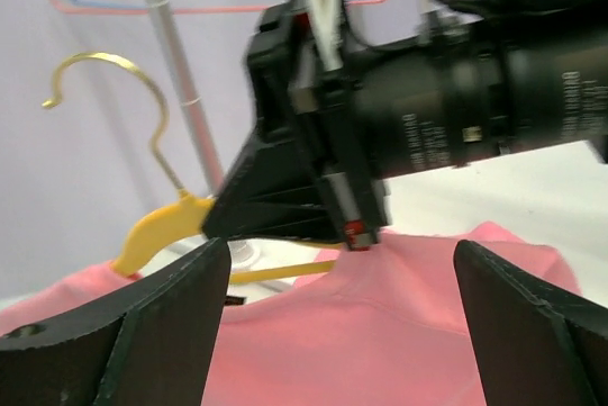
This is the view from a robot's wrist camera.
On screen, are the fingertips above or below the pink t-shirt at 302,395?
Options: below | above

above

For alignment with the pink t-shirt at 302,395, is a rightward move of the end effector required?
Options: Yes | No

No

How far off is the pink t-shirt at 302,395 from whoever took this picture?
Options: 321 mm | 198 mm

321 mm

